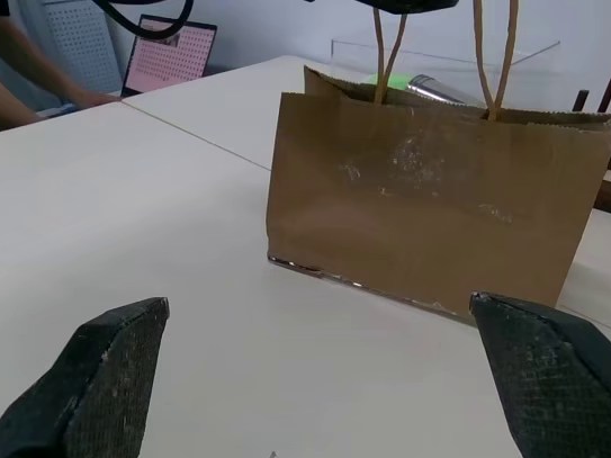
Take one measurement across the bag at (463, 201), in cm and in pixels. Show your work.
True size ≈ 19.5 cm
Edge pixels: (273, 163), (584, 226)
Size in pixels = sqrt((584 - 273)^2 + (226 - 163)^2) = 317 px
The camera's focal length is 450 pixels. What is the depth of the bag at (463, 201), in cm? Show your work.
Distance = focal length * true size / size in pixels = 450 * 19.5 / 317 = 27.7 cm
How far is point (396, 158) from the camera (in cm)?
28.0
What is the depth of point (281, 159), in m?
0.31
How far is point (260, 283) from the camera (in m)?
0.34
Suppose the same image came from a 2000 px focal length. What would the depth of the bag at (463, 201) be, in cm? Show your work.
Distance = focal length * true size / size in pixels = 2000 * 19.5 / 317 = 123.0 cm
